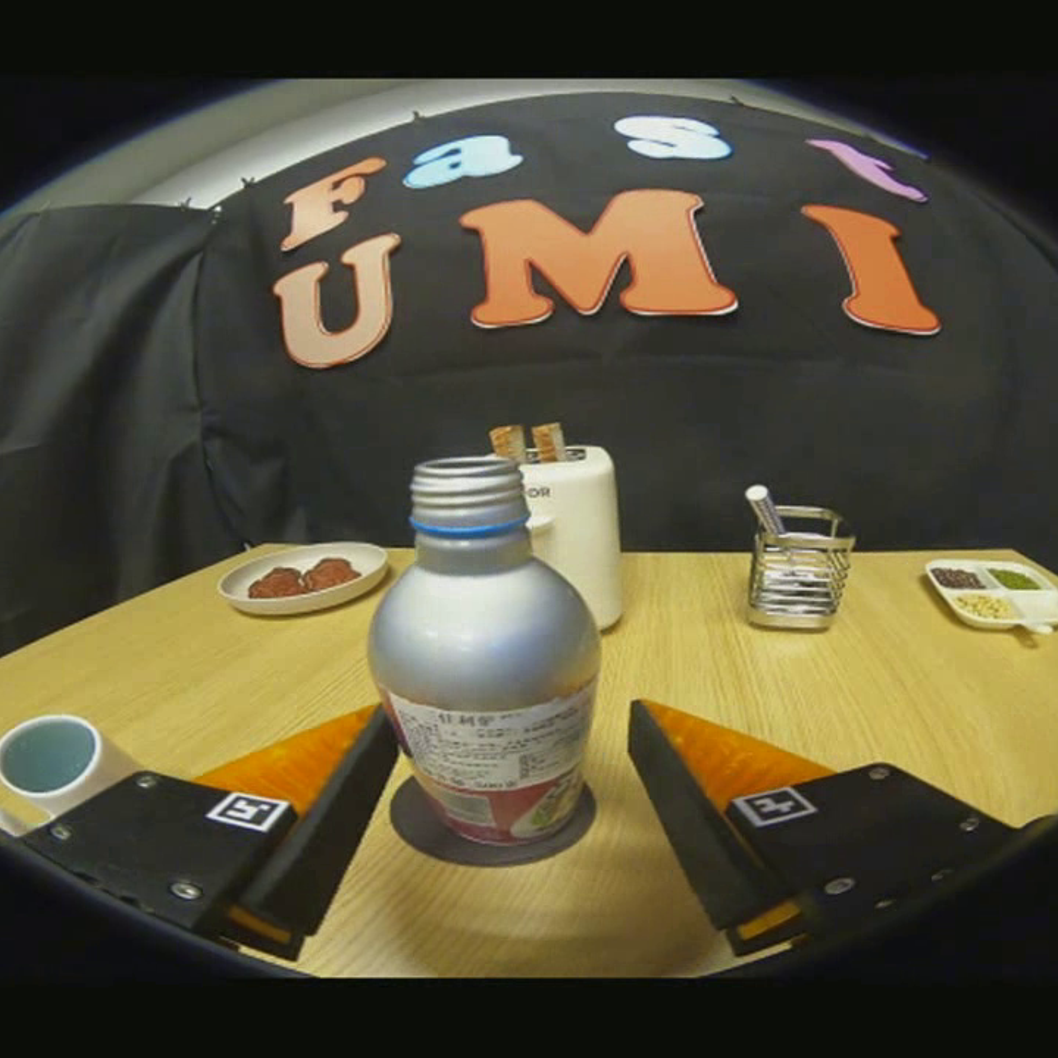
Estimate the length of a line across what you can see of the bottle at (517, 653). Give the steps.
Physical span ~ 6.7 cm
Endpoints: (371, 635), (598, 663)
Span in pixels = sqrt((598 - 371)**2 + (663 - 635)**2) = 229 px
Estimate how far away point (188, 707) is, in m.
0.308
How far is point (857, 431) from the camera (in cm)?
51.2
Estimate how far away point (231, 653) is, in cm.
40.6
